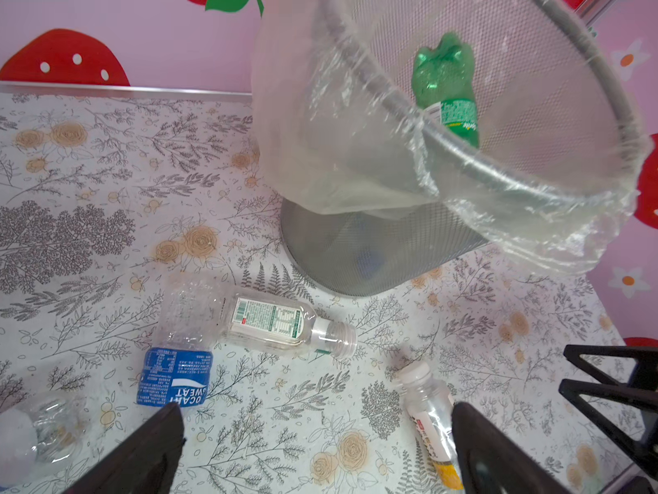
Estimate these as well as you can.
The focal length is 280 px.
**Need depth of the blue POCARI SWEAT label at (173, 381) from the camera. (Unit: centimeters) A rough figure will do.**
24 cm.

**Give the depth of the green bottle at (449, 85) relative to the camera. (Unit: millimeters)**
288 mm.

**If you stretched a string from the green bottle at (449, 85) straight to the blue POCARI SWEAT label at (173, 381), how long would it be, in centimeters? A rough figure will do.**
38 cm.

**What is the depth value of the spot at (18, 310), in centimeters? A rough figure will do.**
28 cm.

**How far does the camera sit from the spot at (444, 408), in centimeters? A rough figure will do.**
34 cm.

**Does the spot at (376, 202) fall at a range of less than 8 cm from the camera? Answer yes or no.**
No.

